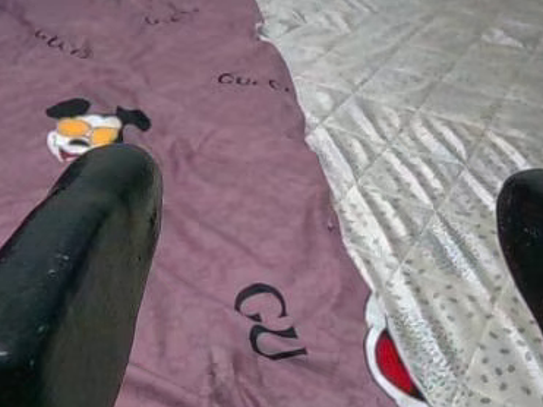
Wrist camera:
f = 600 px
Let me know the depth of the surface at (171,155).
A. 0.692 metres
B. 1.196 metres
A
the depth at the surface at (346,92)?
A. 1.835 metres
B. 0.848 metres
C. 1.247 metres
B
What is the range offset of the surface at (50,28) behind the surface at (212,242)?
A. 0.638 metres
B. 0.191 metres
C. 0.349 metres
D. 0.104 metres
C
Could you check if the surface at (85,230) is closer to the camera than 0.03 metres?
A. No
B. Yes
A
